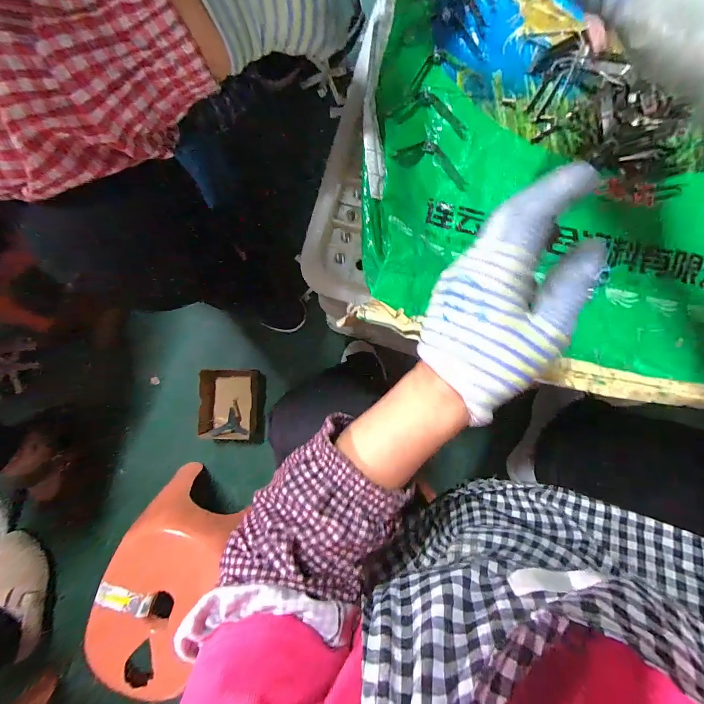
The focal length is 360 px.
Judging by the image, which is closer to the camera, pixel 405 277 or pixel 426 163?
pixel 405 277

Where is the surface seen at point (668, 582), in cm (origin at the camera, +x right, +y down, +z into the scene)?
(32.9, 24.0, 37.0)

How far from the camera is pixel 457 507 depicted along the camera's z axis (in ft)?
1.446

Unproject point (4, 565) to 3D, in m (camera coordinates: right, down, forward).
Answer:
(-0.719, 0.442, 0.735)

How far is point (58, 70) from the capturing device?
0.681 ft

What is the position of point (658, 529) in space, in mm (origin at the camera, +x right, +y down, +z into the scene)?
(332, 192, 385)

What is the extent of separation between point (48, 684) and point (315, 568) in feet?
2.861

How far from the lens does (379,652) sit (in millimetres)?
206

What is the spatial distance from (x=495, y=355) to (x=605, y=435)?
45.0 cm

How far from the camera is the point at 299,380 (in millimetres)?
740

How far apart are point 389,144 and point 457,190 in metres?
0.076

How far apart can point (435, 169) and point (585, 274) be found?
0.202 metres

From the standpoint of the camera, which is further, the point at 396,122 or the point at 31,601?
the point at 31,601

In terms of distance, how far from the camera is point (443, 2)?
1.097 feet

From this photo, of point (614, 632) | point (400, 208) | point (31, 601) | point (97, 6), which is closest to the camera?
point (614, 632)

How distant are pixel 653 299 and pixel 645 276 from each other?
0.023 meters

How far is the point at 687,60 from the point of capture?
0.188m

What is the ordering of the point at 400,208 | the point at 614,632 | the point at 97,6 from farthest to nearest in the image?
the point at 400,208 → the point at 97,6 → the point at 614,632

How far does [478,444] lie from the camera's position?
0.729 meters

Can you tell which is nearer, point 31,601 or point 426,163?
point 426,163

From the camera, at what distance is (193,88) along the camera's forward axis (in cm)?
24.7

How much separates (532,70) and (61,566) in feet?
3.708

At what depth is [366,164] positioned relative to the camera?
30.5cm
